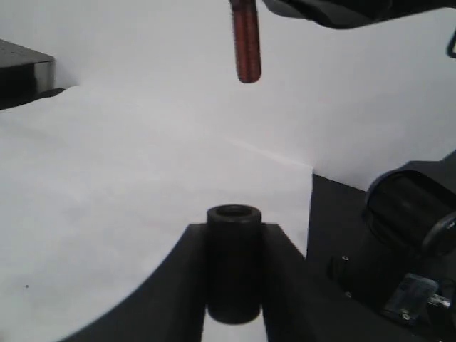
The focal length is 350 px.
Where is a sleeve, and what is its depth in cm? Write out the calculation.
Location: (234, 267)
Edges: (235, 204), (235, 324)
Apparent span = 324 - 204 = 120 px
Physical span ≈ 3.5 cm
Distance = focal length · physical span / apparent span = 350 · 3.5 / 120 = 10.2 cm
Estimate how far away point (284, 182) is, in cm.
67.0
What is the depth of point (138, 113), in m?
0.791
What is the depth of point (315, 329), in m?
0.061
